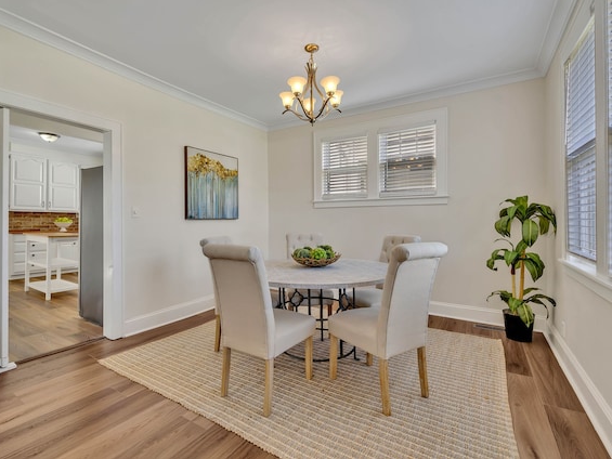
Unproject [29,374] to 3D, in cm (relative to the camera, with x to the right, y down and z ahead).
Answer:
(-198, 104, 221)

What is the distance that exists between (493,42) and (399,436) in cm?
299

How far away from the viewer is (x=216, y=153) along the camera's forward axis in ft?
12.9

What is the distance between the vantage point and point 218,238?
113 inches

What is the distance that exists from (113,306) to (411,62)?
3575mm

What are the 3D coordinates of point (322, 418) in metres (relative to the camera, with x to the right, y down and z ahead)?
(0.09, 1.04, 1.73)

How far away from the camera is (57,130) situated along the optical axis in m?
3.56

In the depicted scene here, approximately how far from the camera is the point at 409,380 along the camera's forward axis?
2.15 metres

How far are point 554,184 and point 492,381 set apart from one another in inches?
71.5

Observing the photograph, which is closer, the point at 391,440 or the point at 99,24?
the point at 391,440

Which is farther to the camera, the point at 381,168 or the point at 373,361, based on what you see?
the point at 381,168

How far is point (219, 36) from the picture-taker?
2459mm

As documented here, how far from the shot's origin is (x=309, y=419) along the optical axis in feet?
5.65

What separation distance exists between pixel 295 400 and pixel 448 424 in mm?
857

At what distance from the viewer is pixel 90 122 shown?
8.79 ft

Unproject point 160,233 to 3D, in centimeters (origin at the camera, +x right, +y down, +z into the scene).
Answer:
(-155, 4, 332)

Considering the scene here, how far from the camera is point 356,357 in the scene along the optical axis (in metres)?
2.51

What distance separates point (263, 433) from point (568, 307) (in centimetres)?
232

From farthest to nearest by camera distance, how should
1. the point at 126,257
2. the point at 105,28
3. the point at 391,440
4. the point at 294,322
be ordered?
the point at 126,257, the point at 105,28, the point at 294,322, the point at 391,440

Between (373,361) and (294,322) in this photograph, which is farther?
(373,361)

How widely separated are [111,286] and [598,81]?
12.5 feet

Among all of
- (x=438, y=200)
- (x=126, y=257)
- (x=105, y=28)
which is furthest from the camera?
(x=438, y=200)

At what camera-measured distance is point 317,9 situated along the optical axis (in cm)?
214
